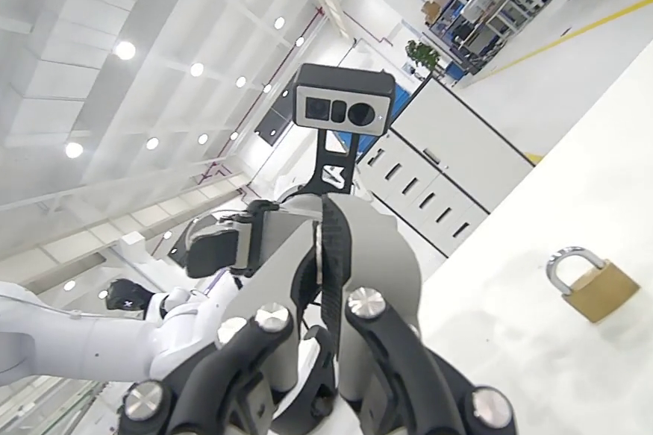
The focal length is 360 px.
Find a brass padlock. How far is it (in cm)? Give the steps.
Pixel: (604, 287)
Endpoints: (569, 303), (605, 260)
Size in pixels = √((605 - 569)² + (303 - 260)²) = 56 px
Real size ≈ 4.1 cm
Depth = focal length · real size / size in pixels = 360 · 4.1 / 56 = 26.4 cm
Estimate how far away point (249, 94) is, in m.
6.282
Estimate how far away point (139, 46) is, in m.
3.798
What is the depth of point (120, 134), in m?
4.600
